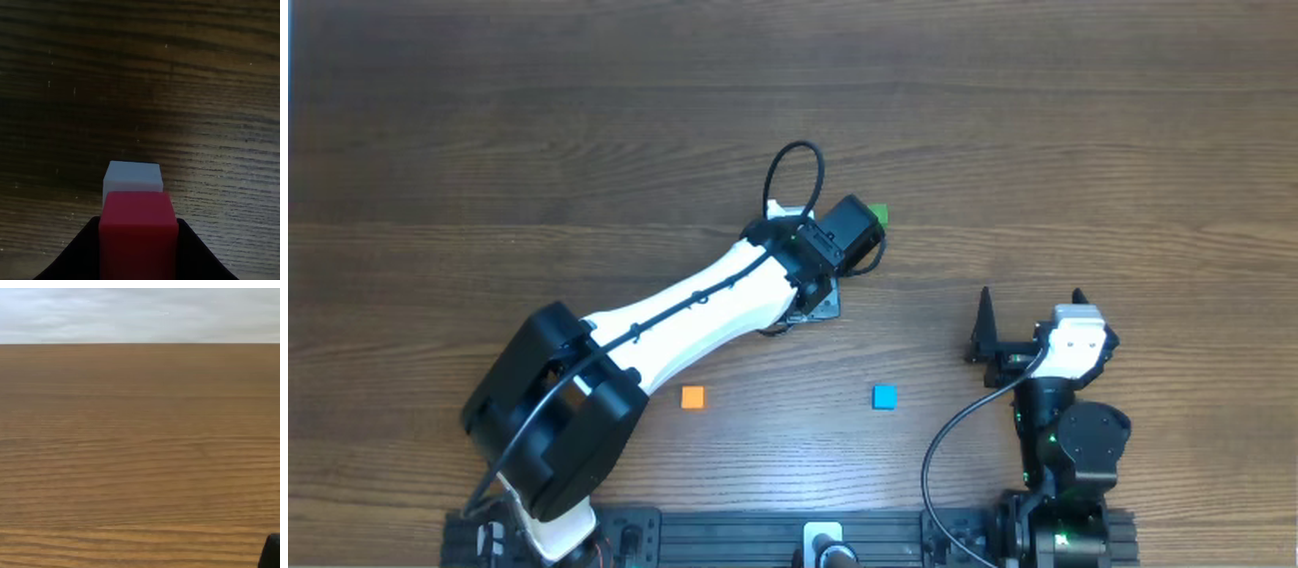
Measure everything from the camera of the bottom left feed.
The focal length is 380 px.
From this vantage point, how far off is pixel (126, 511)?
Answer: Roughly 12.6 inches from the viewpoint.
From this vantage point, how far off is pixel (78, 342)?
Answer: Roughly 24.2 inches from the viewpoint.
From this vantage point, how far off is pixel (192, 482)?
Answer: Roughly 14.2 inches from the viewpoint.
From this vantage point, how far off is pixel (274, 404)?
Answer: Roughly 19.5 inches from the viewpoint.
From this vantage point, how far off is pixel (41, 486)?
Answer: Roughly 13.2 inches from the viewpoint.
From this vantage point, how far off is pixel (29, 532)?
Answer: Roughly 11.4 inches from the viewpoint.
